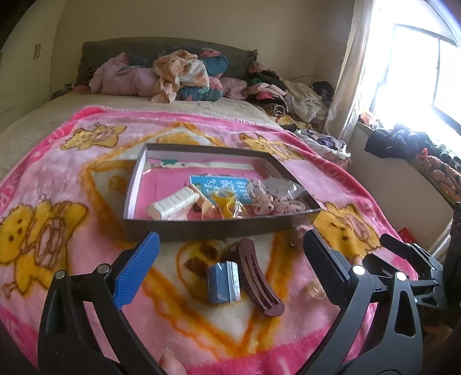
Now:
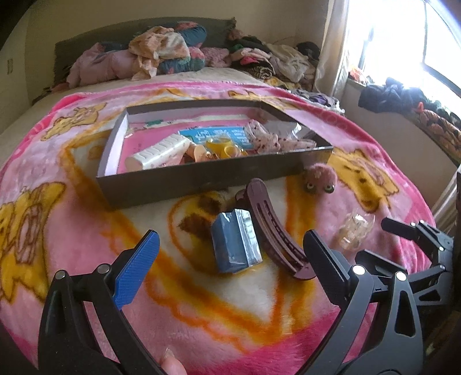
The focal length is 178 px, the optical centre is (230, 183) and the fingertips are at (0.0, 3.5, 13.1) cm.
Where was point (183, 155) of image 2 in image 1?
[192, 205]
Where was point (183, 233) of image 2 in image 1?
[186, 271]
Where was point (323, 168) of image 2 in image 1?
[306, 230]
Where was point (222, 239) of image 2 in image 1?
[214, 280]
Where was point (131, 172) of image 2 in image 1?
[152, 220]
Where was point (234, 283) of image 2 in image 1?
[219, 311]
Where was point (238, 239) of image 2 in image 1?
[226, 282]
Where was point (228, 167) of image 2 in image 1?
[227, 225]
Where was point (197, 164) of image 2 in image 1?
[203, 221]
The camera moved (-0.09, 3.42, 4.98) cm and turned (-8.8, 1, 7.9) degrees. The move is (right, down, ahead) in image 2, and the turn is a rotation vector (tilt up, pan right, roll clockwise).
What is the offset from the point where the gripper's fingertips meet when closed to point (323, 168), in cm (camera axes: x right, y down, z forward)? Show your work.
Same point in image 1: (306, 230)
Lens distortion: too large to triangulate
Depth by eye ≈ 19.0 cm
Right of the camera ≈ 11.1 cm
Down from the camera ≈ -1.8 cm
Offset = (right, down, depth) − fingertips = (11.1, -1.8, 19.0) − (0.0, 3.5, 13.1) = (11.1, -5.3, 5.9) cm
If I closed now, would that point be between the fingertips? no
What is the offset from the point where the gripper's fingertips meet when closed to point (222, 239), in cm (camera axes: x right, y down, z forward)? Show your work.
Same point in image 1: (214, 280)
Lens distortion: too large to triangulate
Depth by eye ≈ 11.8 cm
Right of the camera ≈ -0.5 cm
Down from the camera ≈ 3.9 cm
Offset = (right, down, depth) − fingertips = (-0.5, 3.9, 11.8) − (0.0, 3.5, 13.1) = (-0.5, 0.4, -1.3) cm
If I closed now, would that point be between the fingertips? yes
